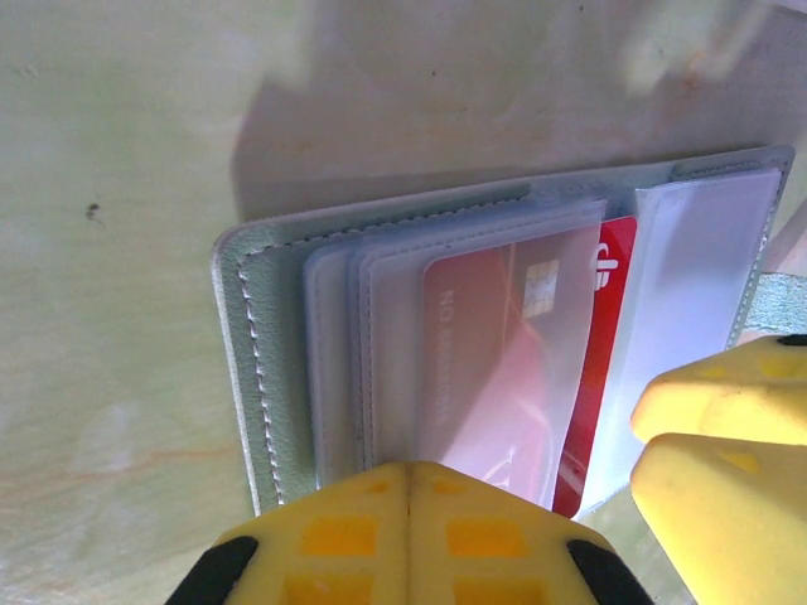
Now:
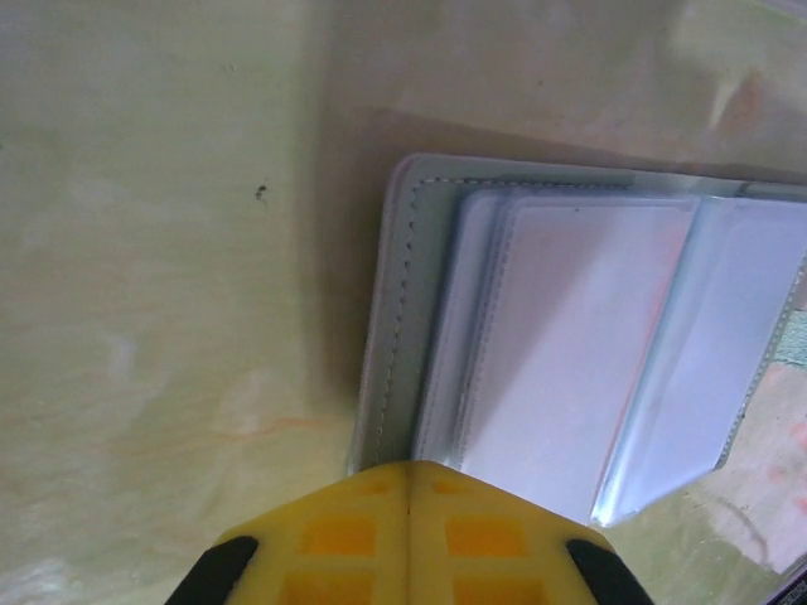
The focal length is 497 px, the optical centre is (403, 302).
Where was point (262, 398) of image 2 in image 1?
[132, 432]
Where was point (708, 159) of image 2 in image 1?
[645, 147]
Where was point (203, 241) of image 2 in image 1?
[26, 269]
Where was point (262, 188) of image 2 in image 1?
[94, 207]
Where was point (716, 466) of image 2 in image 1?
hidden
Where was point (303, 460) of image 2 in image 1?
[192, 492]
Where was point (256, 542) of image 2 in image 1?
on the gripper
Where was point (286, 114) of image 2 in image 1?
[112, 121]
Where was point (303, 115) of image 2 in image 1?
[134, 122]
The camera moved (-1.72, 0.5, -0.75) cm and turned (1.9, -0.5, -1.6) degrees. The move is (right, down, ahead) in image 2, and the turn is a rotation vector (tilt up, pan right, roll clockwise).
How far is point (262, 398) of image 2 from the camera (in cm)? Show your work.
Same point in image 1: (132, 432)
Lens distortion: small
Corrected for the turn = (132, 432) rotated by (-1.9, 0.5, 1.6) degrees = (131, 441)
Shift in x = 131 - 262 = -131 px
Pixels from centre = 131 - 403 = -272 px
Depth = (focal length × move right - pixels from centre × move ahead) / shift = (497 × (-1.72) - (-272) × (-0.75)) / (-131) = (-854.84 - 204) / (-131) = -1058.84 / (-131) = 8.1 cm
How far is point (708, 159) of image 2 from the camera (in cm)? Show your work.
Same point in image 1: (645, 147)
Lens distortion: small
Corrected for the turn = (645, 147) rotated by (-1.9, 0.5, 1.6) degrees = (652, 171)
Shift in x = 652 - 708 = -56 px
Pixels from centre = 652 - 403 = 249 px
Depth = (focal length × move right - pixels from centre × move ahead) / shift = (497 × (-1.72) - 249 × (-0.75)) / (-56) = (-854.84 - (-186.75)) / (-56) = -668.09 / (-56) = 11.9 cm
